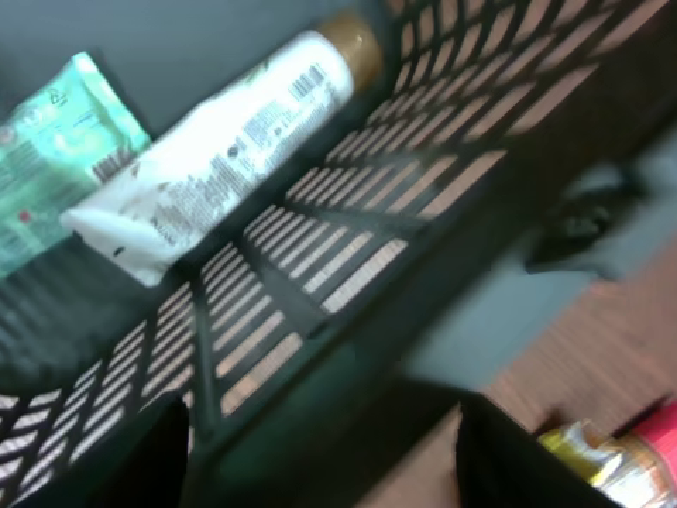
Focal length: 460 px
1. What distance separates the spot at pixel (601, 470) from the camera? Report lengths in m.
0.377 metres.
2. Find the distance between the spot at pixel (504, 297) and the camera. Report lengths in m.
0.086 metres.
3. Pick the farther one: the spot at pixel (105, 236) or the spot at pixel (601, 292).
The spot at pixel (601, 292).
4. I want to know how far the spot at pixel (639, 313) is from the camera. Report lengths in m.
0.442 metres.
